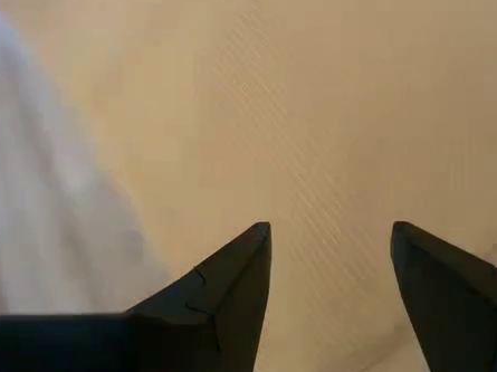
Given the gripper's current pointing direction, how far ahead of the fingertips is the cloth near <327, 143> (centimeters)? About 6.1 centimeters.
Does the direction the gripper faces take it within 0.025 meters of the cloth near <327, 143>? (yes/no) Yes.
